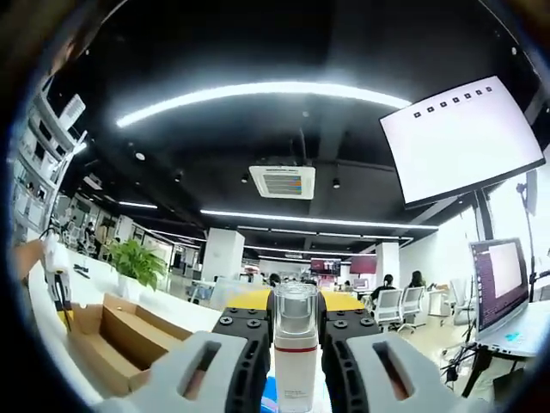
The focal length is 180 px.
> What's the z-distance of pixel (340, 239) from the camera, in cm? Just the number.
556.3
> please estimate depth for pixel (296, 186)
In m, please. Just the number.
2.880
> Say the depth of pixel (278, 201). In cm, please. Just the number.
384.4
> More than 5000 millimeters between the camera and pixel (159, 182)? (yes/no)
no
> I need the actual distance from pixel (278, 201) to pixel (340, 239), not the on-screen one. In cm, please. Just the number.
276.8
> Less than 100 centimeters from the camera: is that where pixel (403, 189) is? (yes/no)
yes
